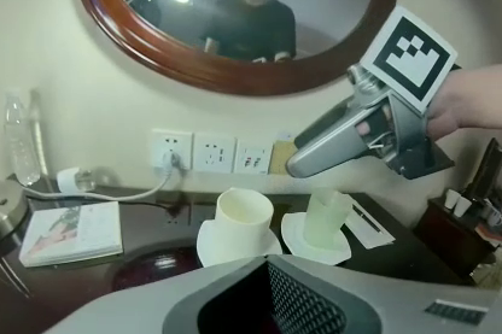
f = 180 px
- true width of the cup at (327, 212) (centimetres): 6
